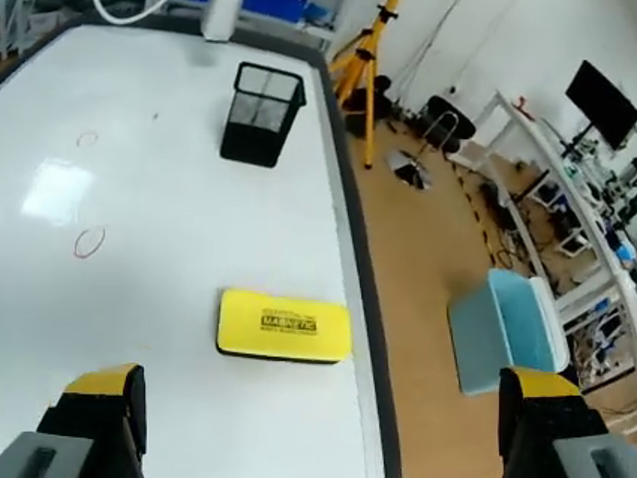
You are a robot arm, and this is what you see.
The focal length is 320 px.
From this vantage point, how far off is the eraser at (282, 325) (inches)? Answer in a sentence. The depth of the eraser at (282, 325) is 9.4 inches.
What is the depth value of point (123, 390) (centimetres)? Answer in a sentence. Point (123, 390) sits 6.8 centimetres from the camera.
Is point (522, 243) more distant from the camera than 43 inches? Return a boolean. True
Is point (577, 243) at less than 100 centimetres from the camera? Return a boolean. False
